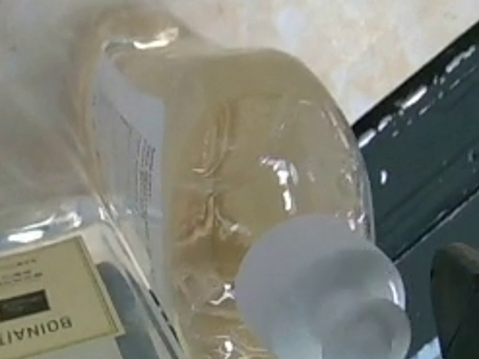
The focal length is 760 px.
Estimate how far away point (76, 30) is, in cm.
29.5
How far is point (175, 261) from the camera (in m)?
0.17
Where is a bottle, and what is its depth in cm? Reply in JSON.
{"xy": [222, 150], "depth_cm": 16.7}
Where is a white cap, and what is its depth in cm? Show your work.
Location: (320, 292)
Edge pixels: (275, 354), (379, 250)
Apparent span = √((379 − 275)² + (354 − 250)²) = 147 px
Physical span ≈ 2.9 cm
Distance from the camera = focal length × physical span ÷ apparent span = 760 × 2.9 ÷ 147 = 15.0 cm
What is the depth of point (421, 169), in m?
0.36
